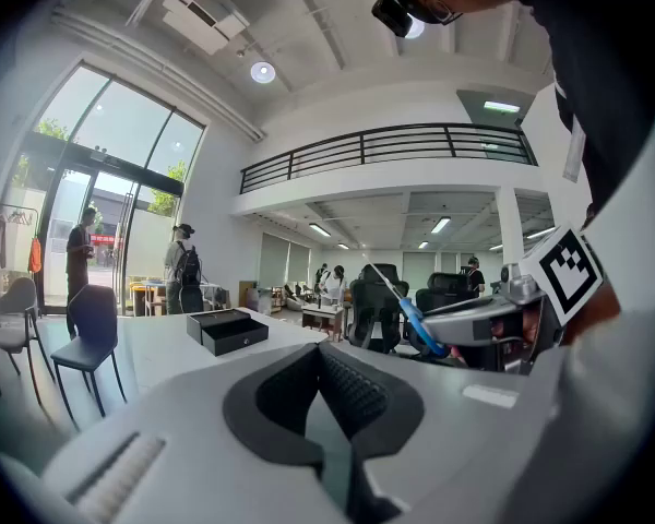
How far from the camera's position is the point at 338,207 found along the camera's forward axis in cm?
375.4

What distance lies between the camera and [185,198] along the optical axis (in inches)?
101.77

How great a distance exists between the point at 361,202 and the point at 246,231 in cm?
309.1

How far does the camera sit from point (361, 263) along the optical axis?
20.347 feet

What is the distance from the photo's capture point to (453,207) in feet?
10.215

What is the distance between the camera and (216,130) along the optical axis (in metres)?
2.922

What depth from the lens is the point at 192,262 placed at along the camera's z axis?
6.086ft

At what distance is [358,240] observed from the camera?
20.424ft

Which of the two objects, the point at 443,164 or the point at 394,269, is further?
the point at 443,164

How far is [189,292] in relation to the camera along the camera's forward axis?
1768 millimetres

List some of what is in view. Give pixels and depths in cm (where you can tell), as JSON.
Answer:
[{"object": "box", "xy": [226, 328], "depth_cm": 60.8}, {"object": "scissors", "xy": [411, 310]}]

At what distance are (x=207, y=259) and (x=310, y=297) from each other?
156.56 inches

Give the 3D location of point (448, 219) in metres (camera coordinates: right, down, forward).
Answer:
(2.570, -0.891, 3.057)

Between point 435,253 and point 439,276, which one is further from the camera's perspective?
point 435,253

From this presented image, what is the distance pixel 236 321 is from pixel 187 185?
12.202 ft

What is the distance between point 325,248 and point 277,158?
395.4 centimetres

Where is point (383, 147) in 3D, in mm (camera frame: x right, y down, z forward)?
(1013, -2017, 2528)

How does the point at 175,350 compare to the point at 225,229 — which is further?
the point at 225,229
